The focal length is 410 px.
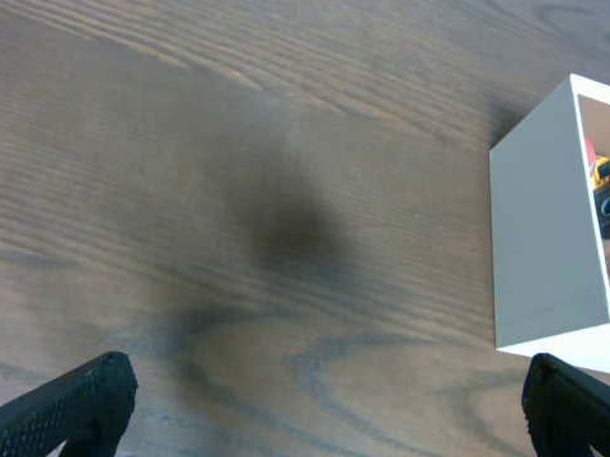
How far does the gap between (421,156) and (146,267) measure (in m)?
0.239

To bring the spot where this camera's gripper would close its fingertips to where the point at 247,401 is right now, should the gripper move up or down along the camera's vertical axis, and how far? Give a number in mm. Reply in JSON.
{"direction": "down", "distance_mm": 73}

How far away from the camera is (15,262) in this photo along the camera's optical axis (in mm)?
260

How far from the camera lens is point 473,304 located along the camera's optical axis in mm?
312

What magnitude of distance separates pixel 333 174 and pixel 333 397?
16.7 cm

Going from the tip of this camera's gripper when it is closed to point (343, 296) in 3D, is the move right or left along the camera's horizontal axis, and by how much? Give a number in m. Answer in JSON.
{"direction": "right", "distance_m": 0.024}

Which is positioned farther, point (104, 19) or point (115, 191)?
point (104, 19)

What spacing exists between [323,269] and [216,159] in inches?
4.58

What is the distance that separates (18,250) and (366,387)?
0.238 metres

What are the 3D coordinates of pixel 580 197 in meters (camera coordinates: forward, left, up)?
(0.251, -0.174, 0.020)

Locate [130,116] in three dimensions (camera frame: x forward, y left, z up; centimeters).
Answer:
(31.6, 13.1, 8.5)

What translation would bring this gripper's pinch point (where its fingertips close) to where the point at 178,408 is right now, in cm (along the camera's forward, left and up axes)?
(15.0, 7.8, -7.2)

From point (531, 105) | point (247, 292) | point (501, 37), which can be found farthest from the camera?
point (501, 37)

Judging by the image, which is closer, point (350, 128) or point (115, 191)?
point (115, 191)

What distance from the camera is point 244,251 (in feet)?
0.958

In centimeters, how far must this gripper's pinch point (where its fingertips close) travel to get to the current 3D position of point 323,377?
18.5

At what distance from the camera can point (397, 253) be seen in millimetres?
316

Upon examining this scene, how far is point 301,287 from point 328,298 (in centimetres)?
2.0

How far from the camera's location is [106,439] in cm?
8.9

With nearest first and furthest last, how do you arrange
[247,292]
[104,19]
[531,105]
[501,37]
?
[247,292]
[104,19]
[531,105]
[501,37]

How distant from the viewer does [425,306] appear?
0.303 metres

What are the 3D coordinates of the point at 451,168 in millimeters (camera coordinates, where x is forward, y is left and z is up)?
(361, -131, 54)

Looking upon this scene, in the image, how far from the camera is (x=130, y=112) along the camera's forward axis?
0.318 meters

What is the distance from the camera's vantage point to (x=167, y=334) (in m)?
0.261

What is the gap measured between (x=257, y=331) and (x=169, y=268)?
0.235 feet

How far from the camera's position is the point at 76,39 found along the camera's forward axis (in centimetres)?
33.5

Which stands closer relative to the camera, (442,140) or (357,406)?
(357,406)
